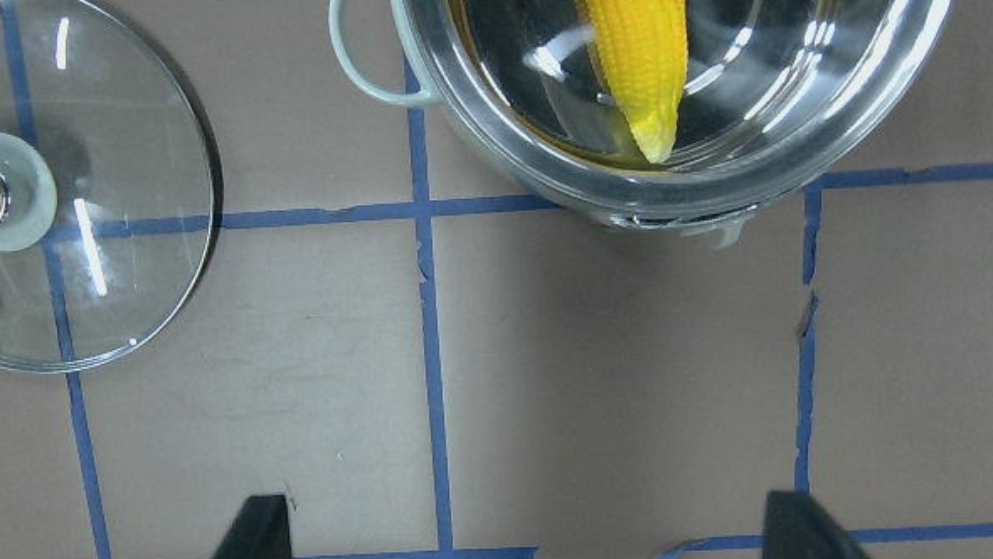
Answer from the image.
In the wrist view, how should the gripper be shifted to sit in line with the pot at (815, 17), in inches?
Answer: Right 6.2 in / up 5.5 in
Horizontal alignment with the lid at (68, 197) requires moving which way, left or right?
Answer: Left
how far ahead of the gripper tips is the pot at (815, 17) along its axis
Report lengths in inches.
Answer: 11.0 in
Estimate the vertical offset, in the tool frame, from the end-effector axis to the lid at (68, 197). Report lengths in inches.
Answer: Up 1.8 in
